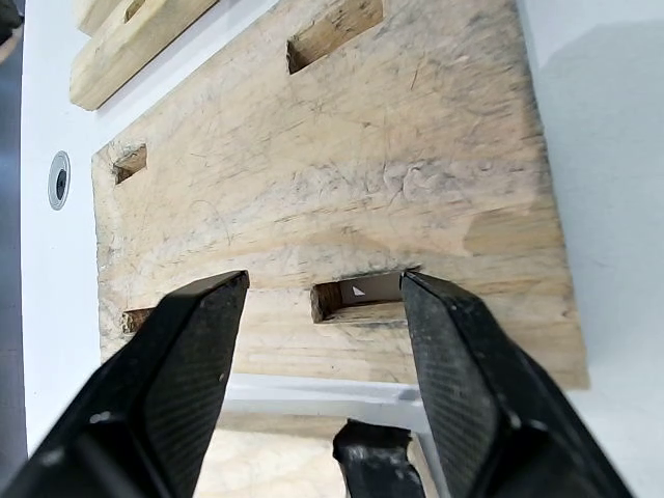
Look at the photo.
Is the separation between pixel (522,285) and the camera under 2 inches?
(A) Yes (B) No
B
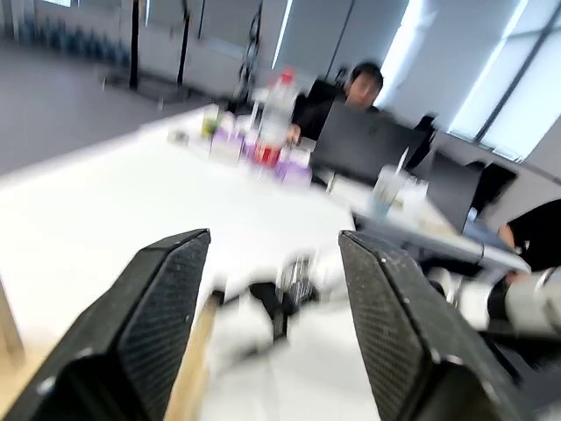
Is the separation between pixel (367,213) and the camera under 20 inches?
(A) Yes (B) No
B
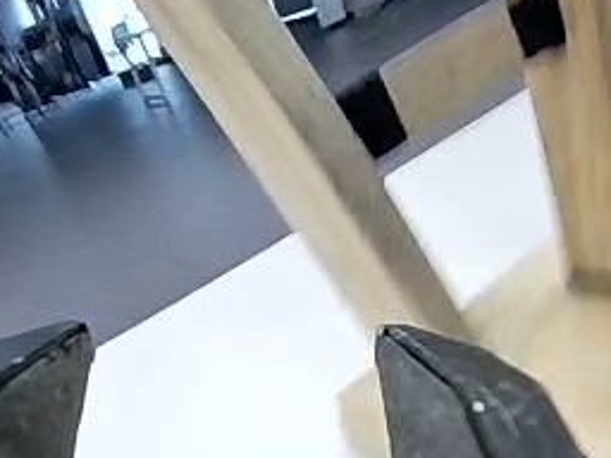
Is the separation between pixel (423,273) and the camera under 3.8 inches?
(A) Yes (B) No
B
